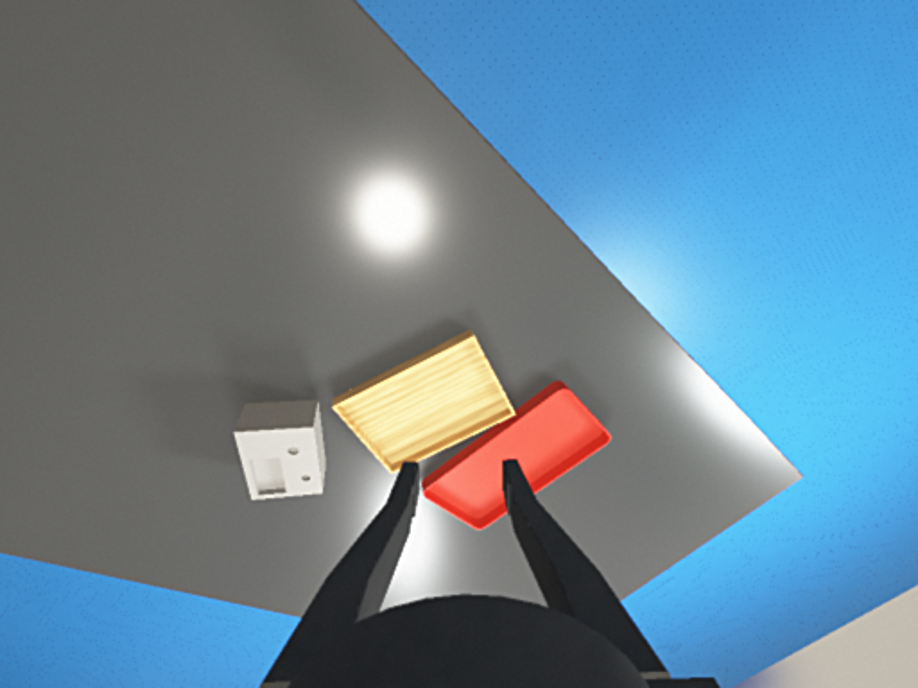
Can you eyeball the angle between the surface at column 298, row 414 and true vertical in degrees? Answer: about 0°
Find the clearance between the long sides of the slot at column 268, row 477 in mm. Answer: about 29 mm
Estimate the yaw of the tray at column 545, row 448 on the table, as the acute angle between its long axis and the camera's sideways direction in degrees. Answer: about 40°
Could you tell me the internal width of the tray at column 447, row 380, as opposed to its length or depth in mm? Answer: about 121 mm
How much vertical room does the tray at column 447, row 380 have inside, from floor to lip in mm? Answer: about 13 mm
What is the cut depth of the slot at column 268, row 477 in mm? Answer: about 7 mm
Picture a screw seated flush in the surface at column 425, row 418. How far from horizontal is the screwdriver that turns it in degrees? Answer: about 90°
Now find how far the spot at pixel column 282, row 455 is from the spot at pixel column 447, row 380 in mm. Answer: about 188 mm
